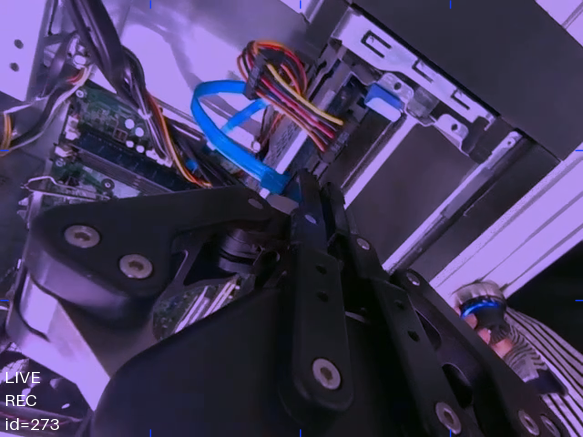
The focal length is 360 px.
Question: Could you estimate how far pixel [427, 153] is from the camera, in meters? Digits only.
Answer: 0.247

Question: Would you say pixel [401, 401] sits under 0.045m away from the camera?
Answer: No.

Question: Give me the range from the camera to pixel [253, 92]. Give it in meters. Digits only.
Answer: 0.168

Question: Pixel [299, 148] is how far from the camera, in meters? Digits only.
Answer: 0.187

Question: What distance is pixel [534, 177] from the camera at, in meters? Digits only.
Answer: 0.169

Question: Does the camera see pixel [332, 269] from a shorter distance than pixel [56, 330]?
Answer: No.

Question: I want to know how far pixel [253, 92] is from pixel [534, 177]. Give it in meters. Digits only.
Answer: 0.138

